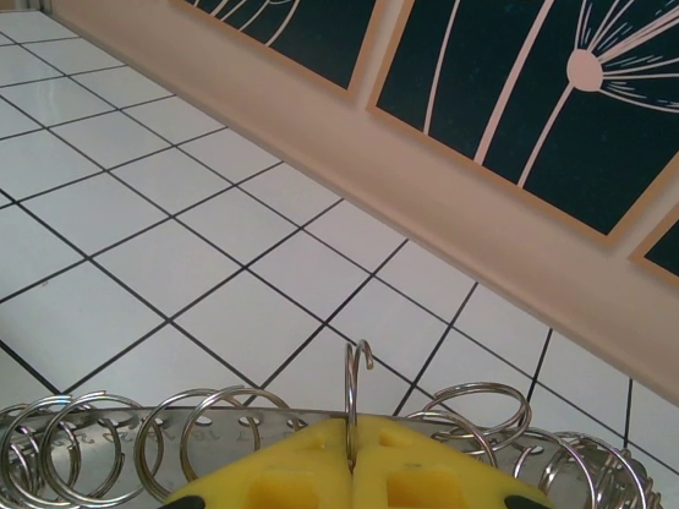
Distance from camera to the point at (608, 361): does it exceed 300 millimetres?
yes
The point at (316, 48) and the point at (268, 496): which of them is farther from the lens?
the point at (316, 48)
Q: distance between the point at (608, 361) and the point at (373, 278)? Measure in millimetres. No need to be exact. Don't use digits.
two hundred ninety-nine millimetres
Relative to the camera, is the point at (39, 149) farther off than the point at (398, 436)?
yes
